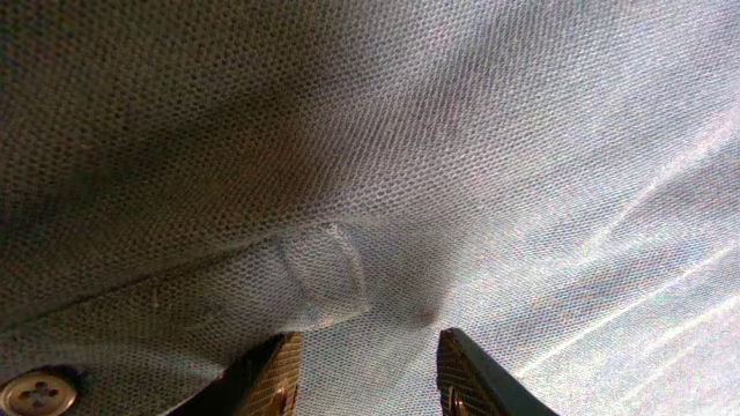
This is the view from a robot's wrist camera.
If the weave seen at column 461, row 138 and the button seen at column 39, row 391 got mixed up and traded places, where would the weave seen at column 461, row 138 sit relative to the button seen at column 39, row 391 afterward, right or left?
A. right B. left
B
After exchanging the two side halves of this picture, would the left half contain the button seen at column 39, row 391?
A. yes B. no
B
